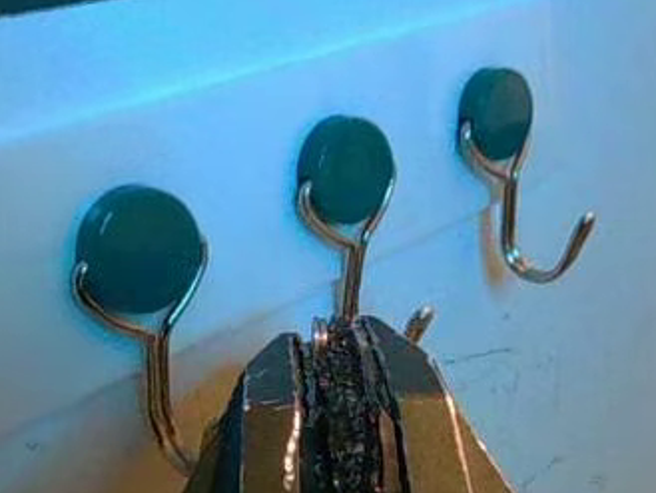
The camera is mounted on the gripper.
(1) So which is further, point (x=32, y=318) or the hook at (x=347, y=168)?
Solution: The hook at (x=347, y=168).
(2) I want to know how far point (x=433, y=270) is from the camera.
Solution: Approx. 5.9 inches.
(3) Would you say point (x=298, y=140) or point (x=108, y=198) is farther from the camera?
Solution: Point (x=298, y=140).
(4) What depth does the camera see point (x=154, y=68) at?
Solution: Approx. 4.1 inches.
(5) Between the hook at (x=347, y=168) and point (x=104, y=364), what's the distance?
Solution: Approx. 1.9 inches.
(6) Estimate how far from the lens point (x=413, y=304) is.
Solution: Approx. 5.8 inches.
